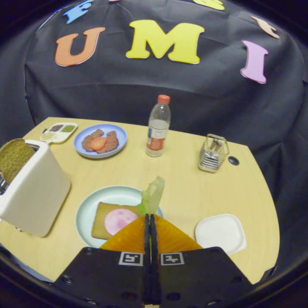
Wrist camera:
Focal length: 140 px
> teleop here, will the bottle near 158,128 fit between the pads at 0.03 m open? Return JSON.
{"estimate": false}
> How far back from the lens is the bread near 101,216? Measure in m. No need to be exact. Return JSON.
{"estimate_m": 0.26}
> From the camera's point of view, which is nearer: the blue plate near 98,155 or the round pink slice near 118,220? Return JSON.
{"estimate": "round pink slice"}
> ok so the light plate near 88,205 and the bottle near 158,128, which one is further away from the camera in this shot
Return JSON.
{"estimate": "bottle"}
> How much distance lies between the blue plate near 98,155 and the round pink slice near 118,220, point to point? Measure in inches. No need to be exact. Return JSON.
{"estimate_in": 10}
